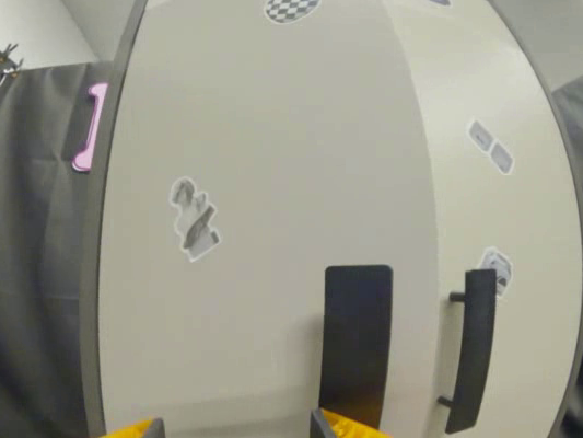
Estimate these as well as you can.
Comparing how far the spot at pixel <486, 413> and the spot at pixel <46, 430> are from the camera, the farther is the spot at pixel <46, 430>.
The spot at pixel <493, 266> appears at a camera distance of 258 mm.
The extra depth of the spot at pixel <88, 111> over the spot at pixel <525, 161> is 759 mm.
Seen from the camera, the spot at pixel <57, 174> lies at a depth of 918 mm.
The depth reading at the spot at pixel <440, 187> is 262 mm.
